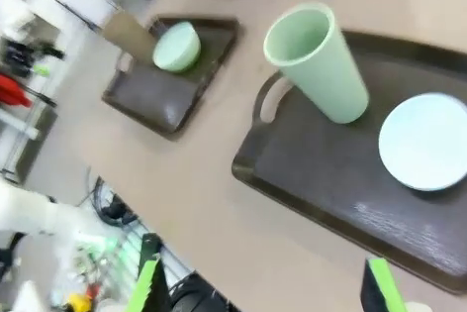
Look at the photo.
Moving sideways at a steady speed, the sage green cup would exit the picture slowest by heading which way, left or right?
Left

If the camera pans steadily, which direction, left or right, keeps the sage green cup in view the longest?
Right

